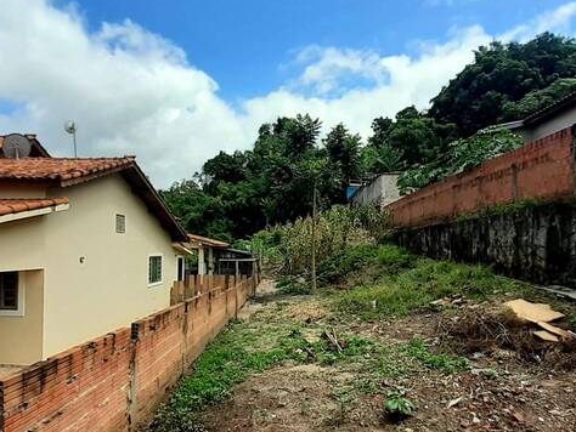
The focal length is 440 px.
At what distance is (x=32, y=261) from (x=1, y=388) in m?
3.93

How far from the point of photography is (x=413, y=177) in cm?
1810

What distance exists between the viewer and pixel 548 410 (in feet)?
12.9

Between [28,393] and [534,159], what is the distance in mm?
8471

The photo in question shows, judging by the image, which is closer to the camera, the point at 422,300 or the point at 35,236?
the point at 35,236

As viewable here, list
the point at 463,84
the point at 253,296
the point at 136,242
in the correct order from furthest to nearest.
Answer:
the point at 463,84 → the point at 253,296 → the point at 136,242

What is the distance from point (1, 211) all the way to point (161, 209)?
5582 millimetres

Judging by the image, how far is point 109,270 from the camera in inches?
331

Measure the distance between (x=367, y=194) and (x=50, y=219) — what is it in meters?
20.7

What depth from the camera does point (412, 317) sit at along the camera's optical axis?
25.9 feet

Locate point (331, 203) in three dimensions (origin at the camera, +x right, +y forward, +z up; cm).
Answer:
(306, 3159, 87)

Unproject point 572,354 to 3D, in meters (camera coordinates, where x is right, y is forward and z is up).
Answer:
(3.17, 4.89, -1.55)

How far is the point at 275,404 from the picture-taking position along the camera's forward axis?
4.87 metres

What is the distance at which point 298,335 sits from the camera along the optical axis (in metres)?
8.19

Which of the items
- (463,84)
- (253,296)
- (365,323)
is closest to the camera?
(365,323)

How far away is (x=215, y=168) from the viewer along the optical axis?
139 ft

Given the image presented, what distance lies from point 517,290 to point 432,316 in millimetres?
1451

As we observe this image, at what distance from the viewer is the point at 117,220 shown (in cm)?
881

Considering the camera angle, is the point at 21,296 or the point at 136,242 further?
the point at 136,242

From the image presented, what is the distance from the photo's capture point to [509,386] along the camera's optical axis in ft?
14.8

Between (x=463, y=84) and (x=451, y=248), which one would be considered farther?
(x=463, y=84)

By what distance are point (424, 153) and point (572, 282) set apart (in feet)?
77.5

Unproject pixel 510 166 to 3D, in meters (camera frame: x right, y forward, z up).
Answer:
(4.47, 8.98, 0.98)
